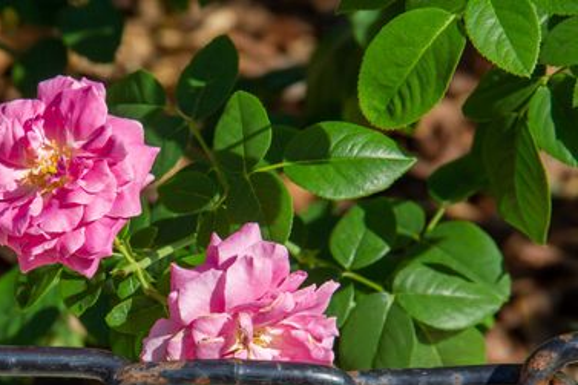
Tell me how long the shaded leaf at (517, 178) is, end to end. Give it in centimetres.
around 5.3 centimetres
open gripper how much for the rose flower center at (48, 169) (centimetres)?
around 1.8 centimetres
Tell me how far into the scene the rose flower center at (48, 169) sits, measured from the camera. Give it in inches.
around 29.0 inches
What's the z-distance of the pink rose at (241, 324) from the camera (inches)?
around 27.8 inches
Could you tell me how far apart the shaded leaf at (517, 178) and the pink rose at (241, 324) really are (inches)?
around 7.0 inches
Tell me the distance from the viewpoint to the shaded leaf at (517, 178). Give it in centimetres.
around 82.8 centimetres
